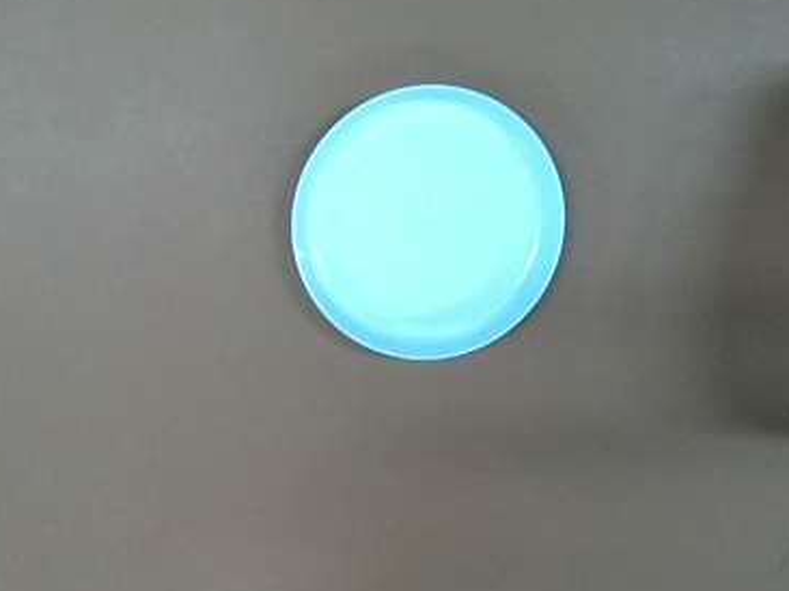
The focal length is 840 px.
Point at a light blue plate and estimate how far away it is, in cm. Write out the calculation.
Location: (427, 210)
Edge pixels: (427, 85), (427, 359)
Size in the image = 359 - 85 = 274 px
Actual size: about 18.5 cm
Distance = focal length * actual size / size in the image = 840 * 18.5 / 274 = 56.7 cm
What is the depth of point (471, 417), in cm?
61.6
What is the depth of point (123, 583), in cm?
66.4
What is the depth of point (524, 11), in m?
0.551
